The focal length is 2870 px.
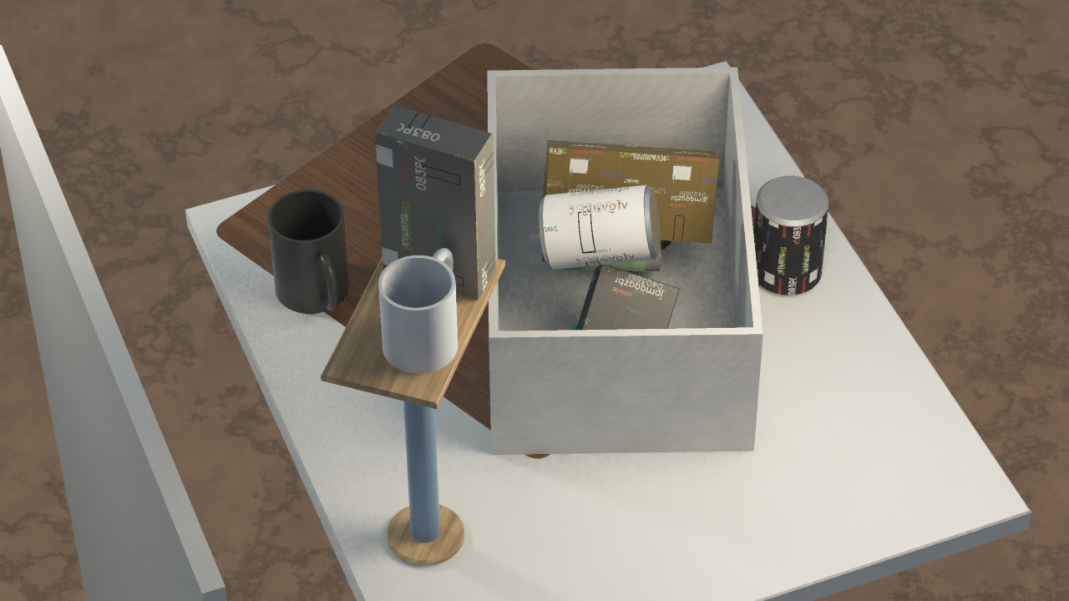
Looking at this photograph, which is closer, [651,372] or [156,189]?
[651,372]

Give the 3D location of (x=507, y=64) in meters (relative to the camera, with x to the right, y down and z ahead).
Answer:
(-0.031, -0.267, 3.242)

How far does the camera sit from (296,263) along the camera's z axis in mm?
2922

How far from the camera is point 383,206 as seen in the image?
8.276 ft

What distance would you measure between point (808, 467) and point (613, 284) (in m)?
0.264

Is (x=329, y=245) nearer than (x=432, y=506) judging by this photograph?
No

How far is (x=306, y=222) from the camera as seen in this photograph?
2.982 meters

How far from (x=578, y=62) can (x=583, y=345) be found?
1878 millimetres

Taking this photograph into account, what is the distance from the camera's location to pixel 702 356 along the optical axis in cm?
274.1

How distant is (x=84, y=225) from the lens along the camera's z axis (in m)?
4.306

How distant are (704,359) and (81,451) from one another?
0.704 metres

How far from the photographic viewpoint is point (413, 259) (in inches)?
97.81

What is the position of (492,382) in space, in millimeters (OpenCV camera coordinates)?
(-41, 79, 2763)

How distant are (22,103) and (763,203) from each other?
75.0 centimetres

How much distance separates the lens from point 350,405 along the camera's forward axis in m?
2.886

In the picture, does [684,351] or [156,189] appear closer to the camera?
[684,351]

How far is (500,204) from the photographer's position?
308.1 centimetres
